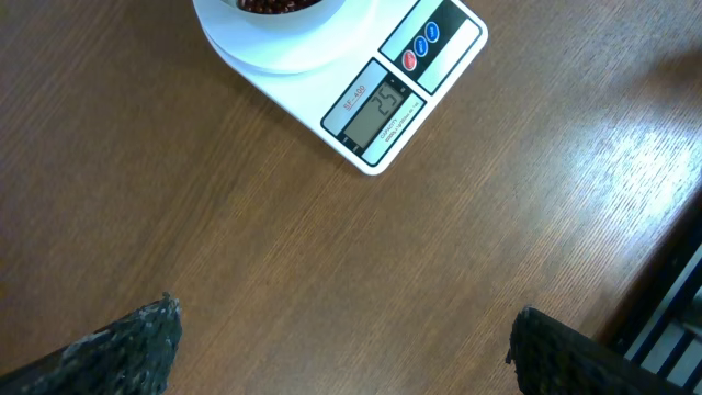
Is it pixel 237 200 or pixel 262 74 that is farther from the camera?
pixel 237 200

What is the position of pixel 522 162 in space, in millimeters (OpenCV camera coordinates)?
(141, -29, 292)

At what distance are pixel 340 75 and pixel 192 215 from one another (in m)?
0.169

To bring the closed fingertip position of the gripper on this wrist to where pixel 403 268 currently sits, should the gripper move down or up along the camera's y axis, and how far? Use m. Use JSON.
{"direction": "down", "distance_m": 0.023}

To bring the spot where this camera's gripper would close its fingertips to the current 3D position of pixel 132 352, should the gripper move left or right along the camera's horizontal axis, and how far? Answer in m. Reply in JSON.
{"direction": "left", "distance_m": 0.045}

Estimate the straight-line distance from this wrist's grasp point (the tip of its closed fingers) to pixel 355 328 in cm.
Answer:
20.8

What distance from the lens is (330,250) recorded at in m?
0.294

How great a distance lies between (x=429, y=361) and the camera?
28.7 centimetres

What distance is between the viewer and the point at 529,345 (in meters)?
0.091

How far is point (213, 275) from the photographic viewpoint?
29.7 centimetres

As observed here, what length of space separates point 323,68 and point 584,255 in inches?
10.13

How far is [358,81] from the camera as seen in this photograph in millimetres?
277

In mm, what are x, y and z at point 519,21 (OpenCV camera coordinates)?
(142, -149, 297)

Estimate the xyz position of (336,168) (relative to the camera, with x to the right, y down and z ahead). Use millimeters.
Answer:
(-12, -25, 297)

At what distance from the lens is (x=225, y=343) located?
0.294 meters

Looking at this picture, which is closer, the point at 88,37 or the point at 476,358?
the point at 476,358

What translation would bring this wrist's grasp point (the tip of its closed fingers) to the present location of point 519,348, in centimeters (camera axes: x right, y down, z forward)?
(4.8, 0.8, 0.3)

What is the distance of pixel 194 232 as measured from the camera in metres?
0.299

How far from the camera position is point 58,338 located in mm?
299

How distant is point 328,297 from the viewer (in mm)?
292

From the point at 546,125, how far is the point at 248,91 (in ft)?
0.825

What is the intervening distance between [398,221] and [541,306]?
13.4 cm

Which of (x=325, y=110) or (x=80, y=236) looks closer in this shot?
(x=325, y=110)

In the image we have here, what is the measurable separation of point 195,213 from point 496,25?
299 millimetres

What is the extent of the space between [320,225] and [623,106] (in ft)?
0.881
